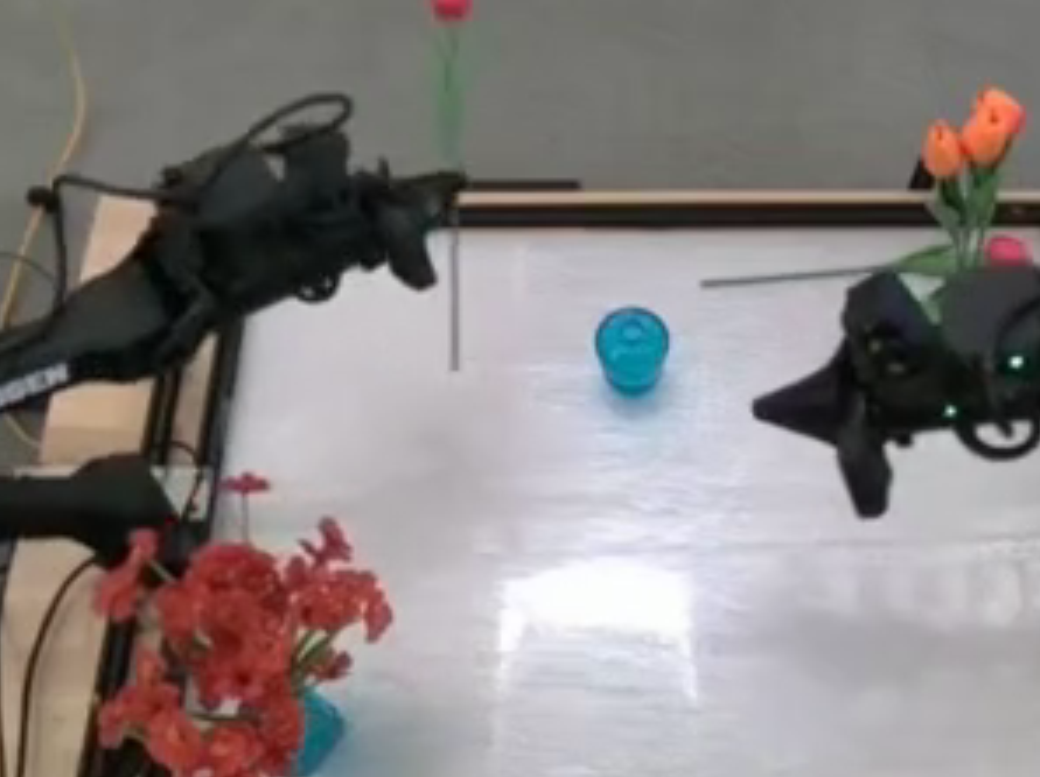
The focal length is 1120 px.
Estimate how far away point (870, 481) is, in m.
0.659
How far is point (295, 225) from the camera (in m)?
0.791
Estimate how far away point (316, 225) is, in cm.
80.4
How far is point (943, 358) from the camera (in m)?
0.689
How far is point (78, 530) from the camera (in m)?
0.884
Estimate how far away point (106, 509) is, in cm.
88.7
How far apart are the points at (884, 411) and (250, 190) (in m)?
0.430
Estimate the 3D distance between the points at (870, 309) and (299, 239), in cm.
40.5
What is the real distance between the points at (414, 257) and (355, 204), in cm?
6.9
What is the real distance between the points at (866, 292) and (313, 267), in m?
0.394
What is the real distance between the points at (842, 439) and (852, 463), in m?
0.017
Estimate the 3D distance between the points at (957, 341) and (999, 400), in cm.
4.7
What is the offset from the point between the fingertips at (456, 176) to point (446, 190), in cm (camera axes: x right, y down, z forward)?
-0.6, 1.3, -1.3
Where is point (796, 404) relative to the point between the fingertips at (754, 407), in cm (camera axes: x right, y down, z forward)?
2.4, -0.3, -3.4
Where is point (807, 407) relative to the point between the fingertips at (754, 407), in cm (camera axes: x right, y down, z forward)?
3.1, -0.1, -3.8
